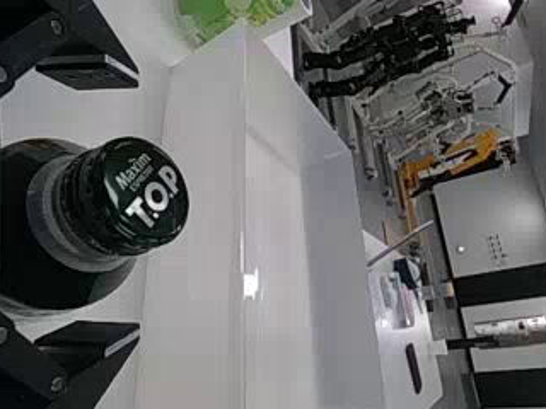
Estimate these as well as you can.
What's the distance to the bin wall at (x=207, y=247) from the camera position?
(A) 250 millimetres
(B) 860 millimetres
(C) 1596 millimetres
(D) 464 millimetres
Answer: A
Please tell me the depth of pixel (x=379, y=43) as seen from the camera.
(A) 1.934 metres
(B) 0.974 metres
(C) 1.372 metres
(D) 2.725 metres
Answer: D
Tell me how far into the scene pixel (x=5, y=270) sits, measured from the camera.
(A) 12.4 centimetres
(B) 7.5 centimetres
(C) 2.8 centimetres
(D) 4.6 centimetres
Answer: A
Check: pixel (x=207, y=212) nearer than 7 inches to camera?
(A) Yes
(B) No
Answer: B
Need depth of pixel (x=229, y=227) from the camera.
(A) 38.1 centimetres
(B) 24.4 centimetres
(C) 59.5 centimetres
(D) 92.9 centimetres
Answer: B
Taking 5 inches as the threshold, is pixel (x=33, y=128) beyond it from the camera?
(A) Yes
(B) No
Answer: A
